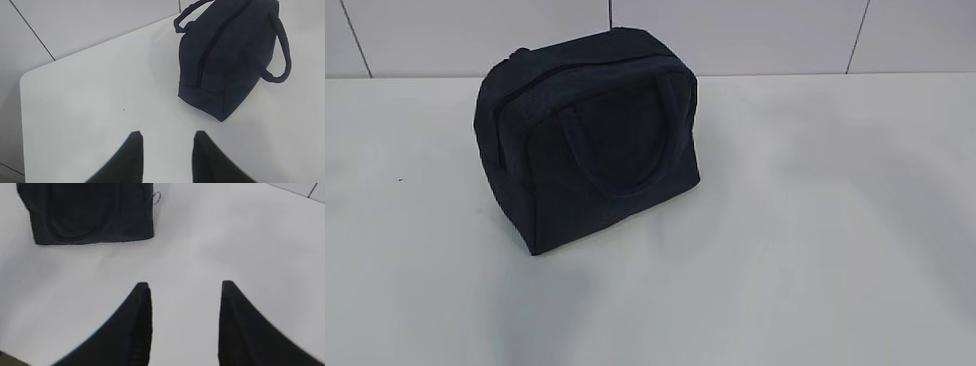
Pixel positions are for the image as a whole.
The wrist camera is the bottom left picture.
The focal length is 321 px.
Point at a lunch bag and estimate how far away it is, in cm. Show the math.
Pixel: (84, 185)
Edges: (17, 188), (152, 183)
Span in pixels = √((152 - 17)² + (188 - 183)²) = 135 px
Actual span ≈ 22.7 cm
Distance = focal length · actual span / span in pixels = 321 · 22.7 / 135 = 54.0 cm
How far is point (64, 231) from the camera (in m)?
0.585
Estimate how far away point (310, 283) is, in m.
0.657
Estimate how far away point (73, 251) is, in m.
0.661
